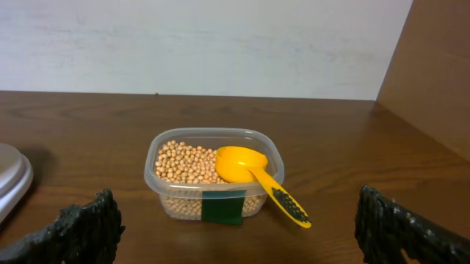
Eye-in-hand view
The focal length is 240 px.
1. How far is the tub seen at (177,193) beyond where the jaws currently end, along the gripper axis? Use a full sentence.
Along the gripper's pointing direction, the tub seen at (177,193) lies ahead of the fingertips by 11.7 cm.
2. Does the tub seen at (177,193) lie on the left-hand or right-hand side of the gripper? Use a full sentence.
Relative to the end effector, the tub seen at (177,193) falls on the left.
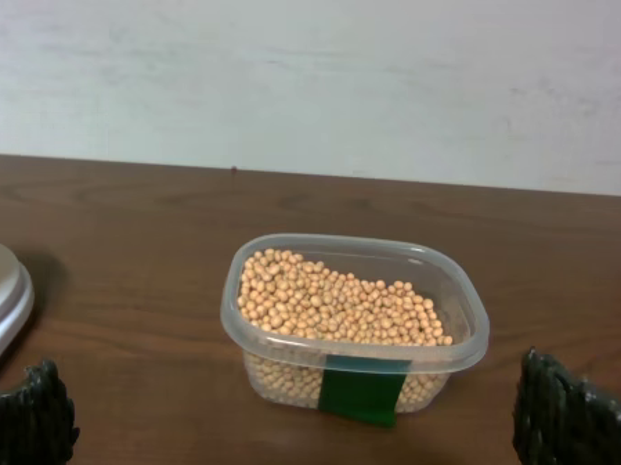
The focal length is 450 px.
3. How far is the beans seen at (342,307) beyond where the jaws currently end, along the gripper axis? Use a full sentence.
Along the gripper's pointing direction, the beans seen at (342,307) lies ahead of the fingertips by 17.4 cm.
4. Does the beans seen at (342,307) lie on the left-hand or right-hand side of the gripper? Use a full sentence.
Relative to the end effector, the beans seen at (342,307) falls on the right.
